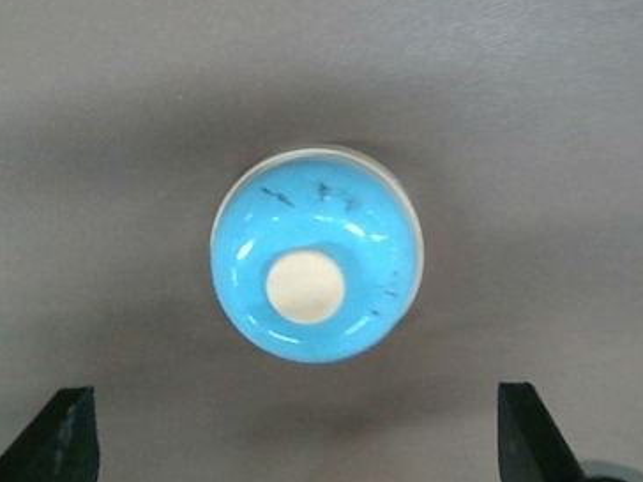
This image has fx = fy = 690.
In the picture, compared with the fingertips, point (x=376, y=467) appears lower.
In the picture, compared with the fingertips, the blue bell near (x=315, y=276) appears higher.
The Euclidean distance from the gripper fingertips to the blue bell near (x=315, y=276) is 30 millimetres.
